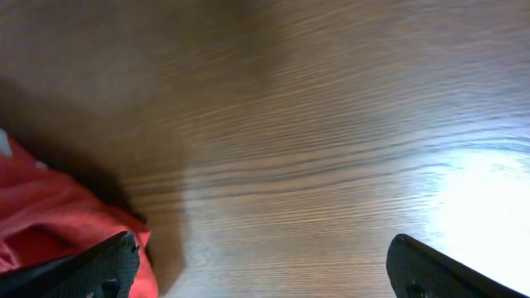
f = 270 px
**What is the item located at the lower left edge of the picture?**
A crumpled red item, possibly cloth

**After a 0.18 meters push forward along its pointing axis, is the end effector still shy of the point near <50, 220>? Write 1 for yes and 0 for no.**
0

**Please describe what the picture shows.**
The picture shows a brown wood-grain surface with a bright glare at the right, a crumpled red item at the lower left, and dark gripper fingertips at the bottom corners.

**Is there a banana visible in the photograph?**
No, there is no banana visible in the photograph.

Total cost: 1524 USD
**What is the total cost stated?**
The total cost stated is 1524 USD.

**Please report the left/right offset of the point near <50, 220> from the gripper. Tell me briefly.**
From here, 0.156 meters left.

